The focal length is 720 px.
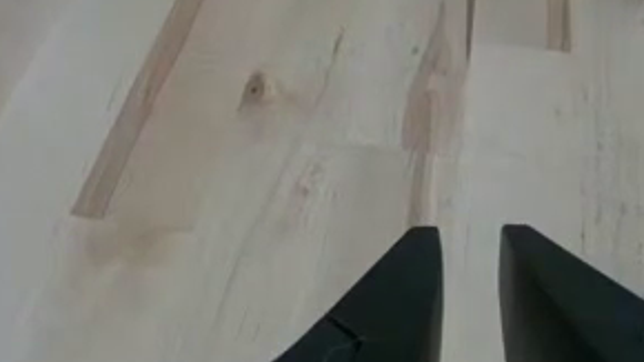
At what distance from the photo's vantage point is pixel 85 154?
0.275 metres

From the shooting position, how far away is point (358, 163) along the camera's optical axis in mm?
267

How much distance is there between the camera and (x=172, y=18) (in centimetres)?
31.5

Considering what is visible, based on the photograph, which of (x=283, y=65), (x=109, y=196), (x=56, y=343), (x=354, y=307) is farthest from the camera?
(x=283, y=65)

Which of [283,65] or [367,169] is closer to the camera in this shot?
[367,169]

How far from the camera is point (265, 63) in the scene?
11.71 inches

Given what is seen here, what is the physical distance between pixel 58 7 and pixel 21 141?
2.87 inches

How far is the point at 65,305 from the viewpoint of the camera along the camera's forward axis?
240mm

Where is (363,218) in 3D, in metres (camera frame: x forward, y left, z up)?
(0.253, -0.015, -0.013)

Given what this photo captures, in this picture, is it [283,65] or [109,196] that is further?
[283,65]

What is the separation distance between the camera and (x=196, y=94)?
289mm

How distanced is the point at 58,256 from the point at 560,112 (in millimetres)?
190

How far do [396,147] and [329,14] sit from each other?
78 mm

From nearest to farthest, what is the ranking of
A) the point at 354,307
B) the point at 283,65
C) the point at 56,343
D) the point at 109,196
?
the point at 354,307, the point at 56,343, the point at 109,196, the point at 283,65

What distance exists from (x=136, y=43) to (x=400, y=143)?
0.120 m

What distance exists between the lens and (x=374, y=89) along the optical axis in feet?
0.943

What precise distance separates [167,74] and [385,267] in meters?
0.225

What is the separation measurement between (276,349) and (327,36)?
0.453 ft

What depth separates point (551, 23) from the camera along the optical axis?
0.307 m

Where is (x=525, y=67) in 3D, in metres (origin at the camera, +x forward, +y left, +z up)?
(0.292, -0.085, 0.047)

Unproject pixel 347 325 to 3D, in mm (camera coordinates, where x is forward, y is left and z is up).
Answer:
(74, -3, -14)

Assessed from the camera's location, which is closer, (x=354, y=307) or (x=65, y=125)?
(x=354, y=307)

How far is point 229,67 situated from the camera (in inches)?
11.70
